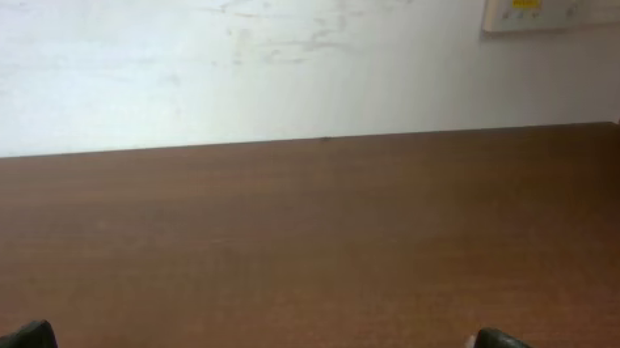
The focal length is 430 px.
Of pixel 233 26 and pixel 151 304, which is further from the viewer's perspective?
pixel 233 26

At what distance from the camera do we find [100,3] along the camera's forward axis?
0.512 metres

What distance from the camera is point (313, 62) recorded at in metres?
0.587

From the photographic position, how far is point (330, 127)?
634 mm

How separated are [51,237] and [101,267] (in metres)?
0.085

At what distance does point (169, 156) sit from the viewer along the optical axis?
581 mm

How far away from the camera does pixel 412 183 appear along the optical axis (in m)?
0.514

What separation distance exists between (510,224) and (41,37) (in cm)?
59.4

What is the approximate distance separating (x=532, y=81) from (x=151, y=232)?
564 millimetres

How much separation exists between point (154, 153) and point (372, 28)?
1.131 ft

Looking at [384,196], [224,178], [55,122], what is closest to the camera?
[384,196]

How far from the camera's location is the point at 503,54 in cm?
62.1

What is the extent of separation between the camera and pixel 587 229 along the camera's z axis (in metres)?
0.434

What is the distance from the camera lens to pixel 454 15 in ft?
1.923

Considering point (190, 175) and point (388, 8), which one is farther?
point (388, 8)

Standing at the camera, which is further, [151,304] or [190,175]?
[190,175]

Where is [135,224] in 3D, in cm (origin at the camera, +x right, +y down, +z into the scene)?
(-18.4, 5.3, 43.1)

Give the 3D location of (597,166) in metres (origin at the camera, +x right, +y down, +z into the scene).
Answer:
(0.349, -0.008, 0.555)

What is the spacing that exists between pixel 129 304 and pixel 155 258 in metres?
0.060

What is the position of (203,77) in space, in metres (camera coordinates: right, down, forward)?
(-0.145, -0.131, 0.573)

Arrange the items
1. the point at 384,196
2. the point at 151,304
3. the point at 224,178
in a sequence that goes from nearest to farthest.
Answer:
the point at 151,304, the point at 384,196, the point at 224,178

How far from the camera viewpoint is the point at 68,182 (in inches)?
20.20

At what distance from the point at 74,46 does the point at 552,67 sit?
657 millimetres
